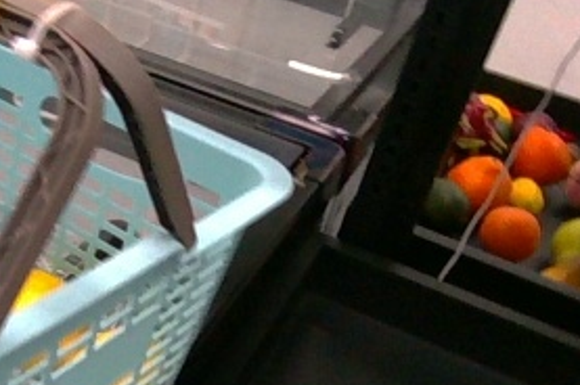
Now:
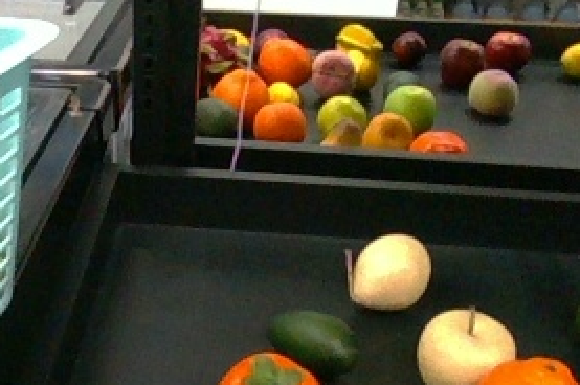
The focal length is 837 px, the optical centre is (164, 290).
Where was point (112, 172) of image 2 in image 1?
[315, 244]
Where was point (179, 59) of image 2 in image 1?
[422, 151]
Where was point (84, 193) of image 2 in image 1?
[281, 265]
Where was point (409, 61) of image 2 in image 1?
out of view
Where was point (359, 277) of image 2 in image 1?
out of view
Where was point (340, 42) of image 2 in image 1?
out of view
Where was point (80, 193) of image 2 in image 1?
[276, 267]
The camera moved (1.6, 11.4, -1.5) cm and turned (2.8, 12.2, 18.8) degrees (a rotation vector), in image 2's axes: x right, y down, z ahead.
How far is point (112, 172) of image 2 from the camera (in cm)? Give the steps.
In image 1: (315, 244)
Lens distortion: small
Without the rotation = (315, 244) rotated by (-2.8, -12.2, -18.8) degrees = (122, 268)
Disparity in y = 268 - 172 = 96 px
Pixels from centre = 268 - 290 = -22 px
Depth = (focal length * move down - pixels from centre * move ahead) / disparity = (837 * 11.4 - (-22) * (-1.5)) / 96 = (9541.8 - 33) / 96 = 9508.8 / 96 = 99.0 cm
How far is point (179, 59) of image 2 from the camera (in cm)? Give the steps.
In image 1: (422, 151)
Lens distortion: small
Without the rotation = (422, 151) rotated by (-2.8, -12.2, -18.8) degrees = (189, 152)
Disparity in y = 152 - 59 = 93 px
Pixels from centre = 152 - 290 = -138 px
Depth = (focal length * move down - pixels from centre * move ahead) / disparity = (837 * 11.4 - (-138) * (-1.5)) / 93 = (9541.8 - 207) / 93 = 9334.8 / 93 = 100.4 cm
